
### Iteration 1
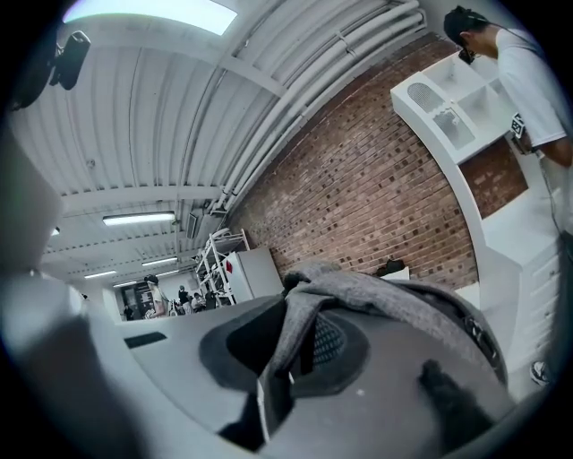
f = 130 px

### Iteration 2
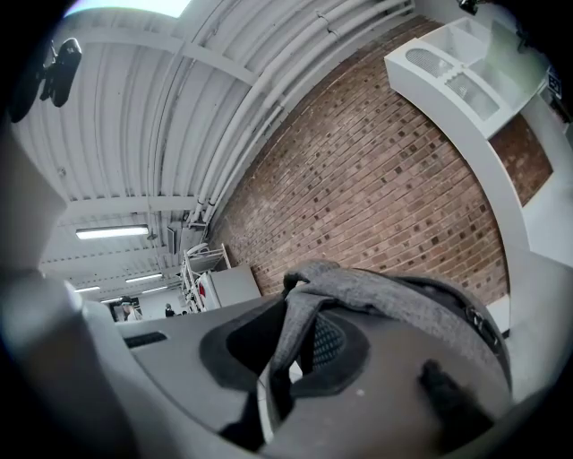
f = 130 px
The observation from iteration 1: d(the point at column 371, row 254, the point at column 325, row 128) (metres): 1.36

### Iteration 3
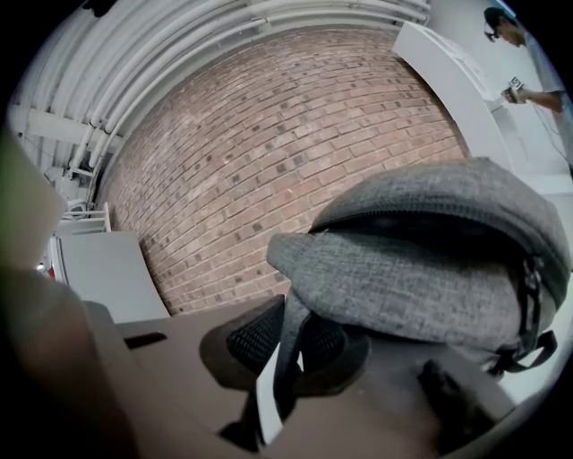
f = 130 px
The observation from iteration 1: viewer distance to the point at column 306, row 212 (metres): 1.55
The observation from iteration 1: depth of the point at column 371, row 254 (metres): 1.11
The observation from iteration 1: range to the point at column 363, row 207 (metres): 1.11
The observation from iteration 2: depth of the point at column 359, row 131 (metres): 0.76
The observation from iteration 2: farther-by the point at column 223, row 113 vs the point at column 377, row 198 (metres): 0.38
